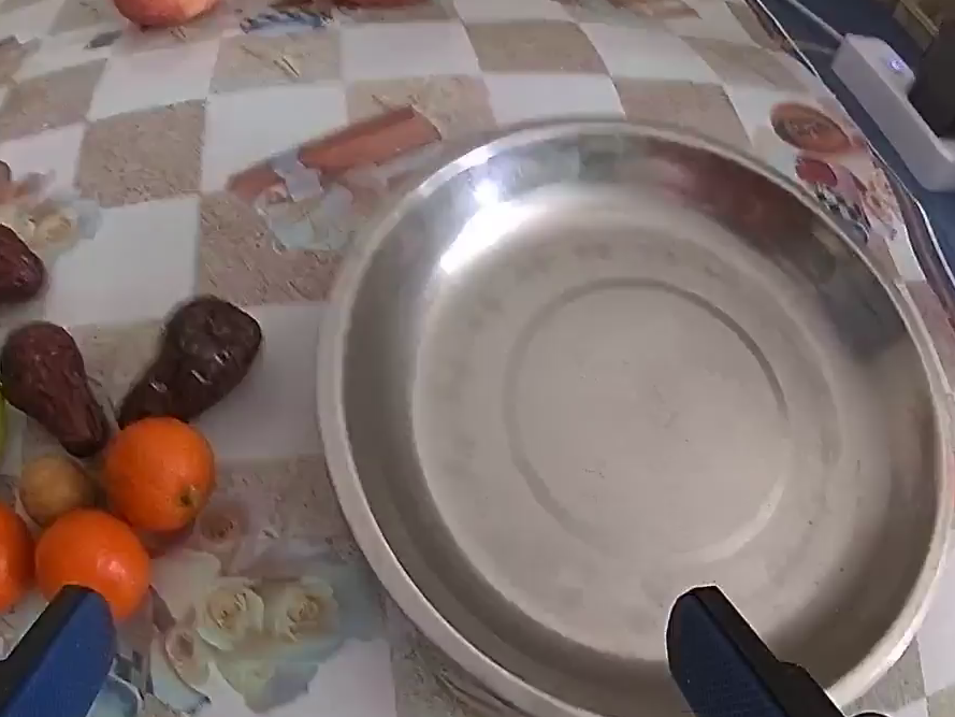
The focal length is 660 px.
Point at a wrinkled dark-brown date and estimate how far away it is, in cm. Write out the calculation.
Position in the image: (213, 341)
Endpoints: (157, 353), (228, 393)
Apparent size = √((228 - 157)² + (393 - 353)²) = 81 px
True size ≈ 2.6 cm
Depth = focal length · true size / apparent size = 660 · 2.6 / 81 = 21.2 cm
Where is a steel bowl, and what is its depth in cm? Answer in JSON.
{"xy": [612, 370], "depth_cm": 22.5}
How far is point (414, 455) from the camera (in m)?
0.207
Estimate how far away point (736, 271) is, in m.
0.241
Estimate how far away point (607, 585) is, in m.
0.191
